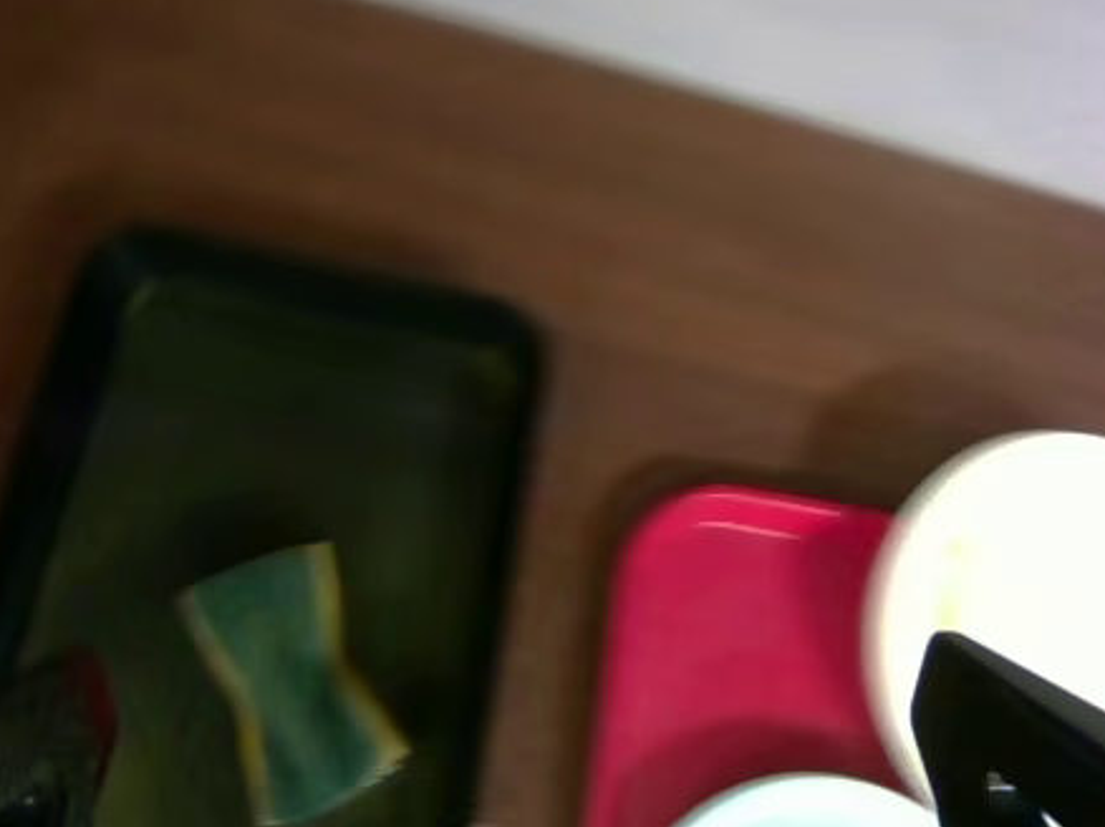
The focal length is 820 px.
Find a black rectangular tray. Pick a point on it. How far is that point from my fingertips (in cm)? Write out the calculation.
Where the fingertips would meet: pixel (510, 684), depth ~ 9.5 cm
Black rectangular tray: pixel (283, 404), depth ~ 35.3 cm
Ahead = object depth - fingertip depth = 35.3 - 9.5 = 25.8 cm
Right of the fingertips ~ -10.0 cm
Down from the fingertips ~ -2.9 cm
Distance = sqrt(ahead**2 + right**2 + down**2) = sqrt(25.8**2 + (-10.0)**2 + (-2.9)**2) = 27.8 cm
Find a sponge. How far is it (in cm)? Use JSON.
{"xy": [324, 747], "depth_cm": 29.9}
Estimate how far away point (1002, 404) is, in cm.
41.0
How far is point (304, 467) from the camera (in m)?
0.35
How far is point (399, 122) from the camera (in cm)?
40.1
